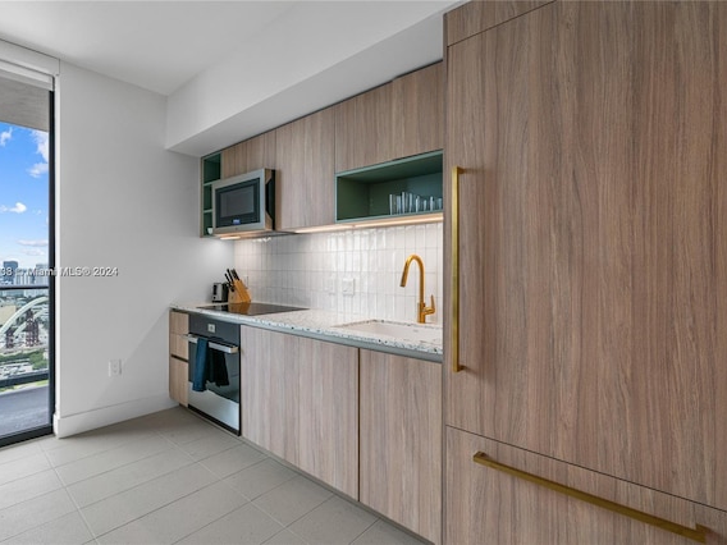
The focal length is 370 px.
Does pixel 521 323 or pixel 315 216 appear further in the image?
pixel 315 216

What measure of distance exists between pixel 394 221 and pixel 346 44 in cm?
91

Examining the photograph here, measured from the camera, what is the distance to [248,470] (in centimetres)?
220

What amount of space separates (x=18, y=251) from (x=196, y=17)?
2.19m

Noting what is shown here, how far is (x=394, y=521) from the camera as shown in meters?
1.64

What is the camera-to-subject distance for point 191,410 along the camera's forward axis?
9.87 ft

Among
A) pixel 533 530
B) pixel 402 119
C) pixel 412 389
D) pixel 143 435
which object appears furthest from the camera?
pixel 143 435

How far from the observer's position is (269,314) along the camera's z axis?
249cm

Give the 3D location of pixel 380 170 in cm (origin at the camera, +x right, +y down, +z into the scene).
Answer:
(9, -57, 205)

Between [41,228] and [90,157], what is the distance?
2.17 ft

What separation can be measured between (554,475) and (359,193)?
1.73 metres

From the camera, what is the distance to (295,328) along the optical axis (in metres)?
2.04

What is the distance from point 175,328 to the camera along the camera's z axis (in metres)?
3.14

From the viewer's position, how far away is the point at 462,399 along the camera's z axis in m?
1.32

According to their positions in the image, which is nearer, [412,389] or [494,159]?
[494,159]

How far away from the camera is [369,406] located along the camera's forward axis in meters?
1.71

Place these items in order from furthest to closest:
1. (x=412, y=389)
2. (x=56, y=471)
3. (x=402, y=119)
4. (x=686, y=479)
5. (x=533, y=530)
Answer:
(x=56, y=471)
(x=402, y=119)
(x=412, y=389)
(x=533, y=530)
(x=686, y=479)

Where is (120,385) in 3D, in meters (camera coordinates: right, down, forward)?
(-1.93, 0.90, 2.92)

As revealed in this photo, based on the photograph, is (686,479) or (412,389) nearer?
(686,479)

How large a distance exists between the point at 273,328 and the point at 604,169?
5.88 feet

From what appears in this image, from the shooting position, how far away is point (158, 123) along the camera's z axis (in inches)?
122

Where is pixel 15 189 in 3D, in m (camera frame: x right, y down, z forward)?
(-2.69, -0.64, 2.84)

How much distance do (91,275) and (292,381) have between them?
188 centimetres
